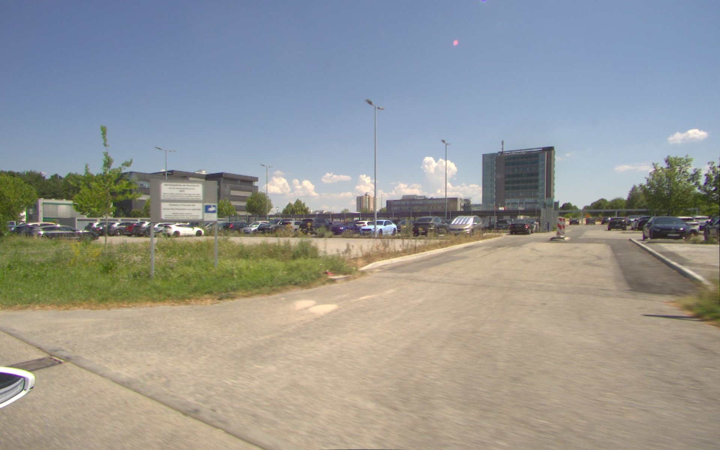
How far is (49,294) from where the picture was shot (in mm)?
7802

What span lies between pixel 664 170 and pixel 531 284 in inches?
2054

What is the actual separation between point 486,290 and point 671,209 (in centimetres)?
5123

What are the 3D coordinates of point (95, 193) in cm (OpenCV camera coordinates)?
(-909, -126, 1264)

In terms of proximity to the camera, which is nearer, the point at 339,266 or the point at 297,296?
the point at 297,296

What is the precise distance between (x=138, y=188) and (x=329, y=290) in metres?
9.79

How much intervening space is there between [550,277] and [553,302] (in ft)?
9.39

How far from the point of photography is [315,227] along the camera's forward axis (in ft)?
104

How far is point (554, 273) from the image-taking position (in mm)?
9557

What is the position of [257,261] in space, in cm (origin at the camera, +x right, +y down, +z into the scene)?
(-280, 77, 999)

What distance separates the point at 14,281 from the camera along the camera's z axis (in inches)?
364

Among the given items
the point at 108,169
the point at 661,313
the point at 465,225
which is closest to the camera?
the point at 661,313

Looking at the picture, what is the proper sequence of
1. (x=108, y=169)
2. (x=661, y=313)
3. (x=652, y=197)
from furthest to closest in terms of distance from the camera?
(x=652, y=197), (x=108, y=169), (x=661, y=313)

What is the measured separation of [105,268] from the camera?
10062mm

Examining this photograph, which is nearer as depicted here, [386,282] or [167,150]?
[386,282]

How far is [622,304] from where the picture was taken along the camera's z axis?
20.9 feet

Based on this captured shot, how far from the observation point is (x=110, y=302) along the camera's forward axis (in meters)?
7.39

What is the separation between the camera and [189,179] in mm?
9002

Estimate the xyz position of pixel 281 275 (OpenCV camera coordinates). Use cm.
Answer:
(-188, 99, 874)

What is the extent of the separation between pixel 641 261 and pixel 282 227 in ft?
95.7

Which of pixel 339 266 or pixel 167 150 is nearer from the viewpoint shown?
pixel 339 266

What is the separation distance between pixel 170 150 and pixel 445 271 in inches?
1783

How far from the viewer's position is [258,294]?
7.83 m
